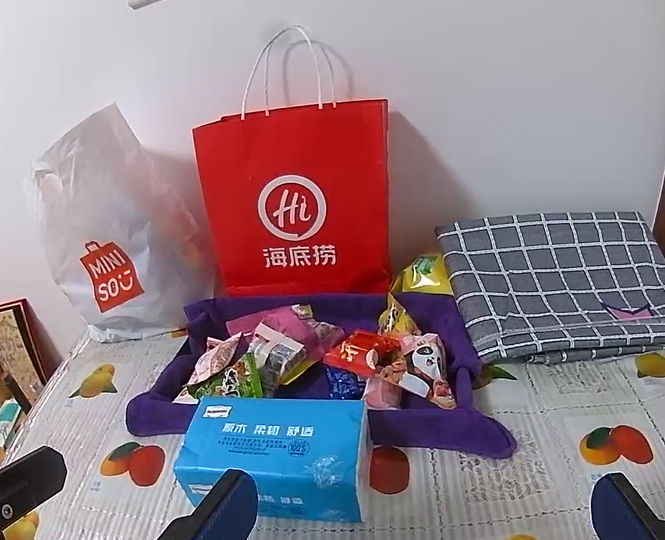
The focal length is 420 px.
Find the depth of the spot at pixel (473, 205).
594 millimeters

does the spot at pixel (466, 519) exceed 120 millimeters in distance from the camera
yes

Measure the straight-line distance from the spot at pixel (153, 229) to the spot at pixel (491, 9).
518 millimeters

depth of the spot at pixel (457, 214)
602 millimeters

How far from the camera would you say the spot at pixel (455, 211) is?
601 millimeters

